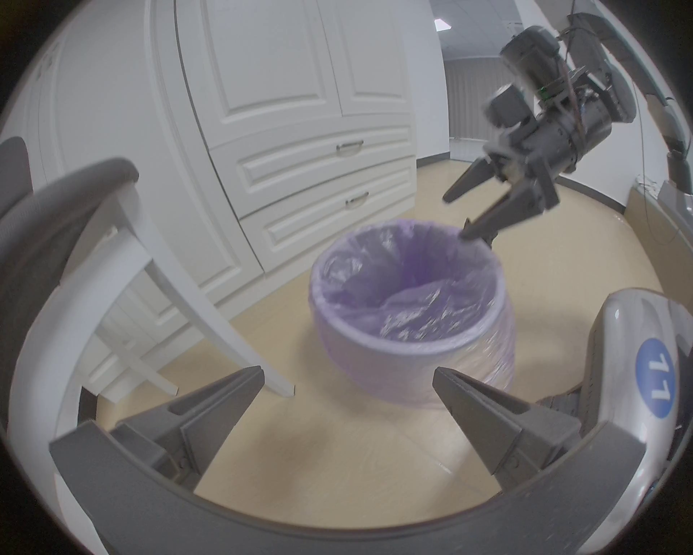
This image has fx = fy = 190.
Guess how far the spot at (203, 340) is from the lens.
Around 49 cm.
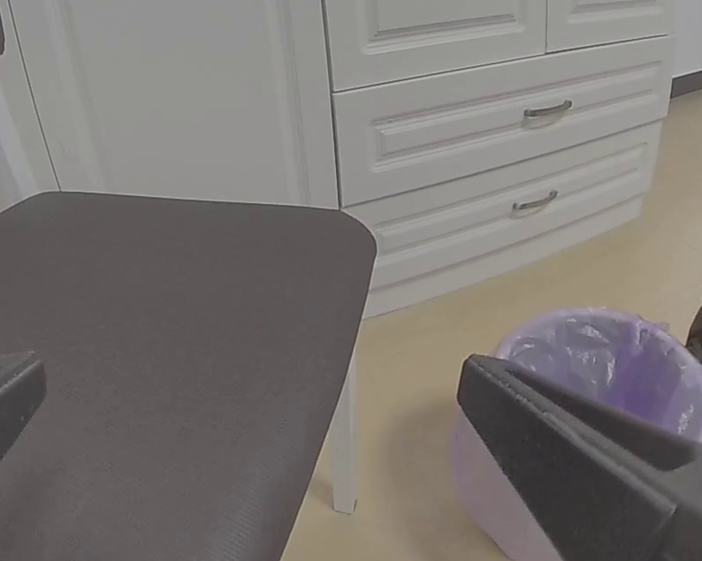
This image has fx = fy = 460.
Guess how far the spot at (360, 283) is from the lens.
Around 31 cm.
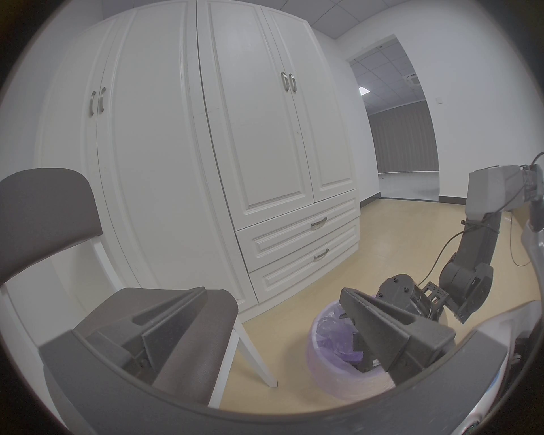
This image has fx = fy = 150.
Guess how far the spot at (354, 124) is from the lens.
Around 163 cm.
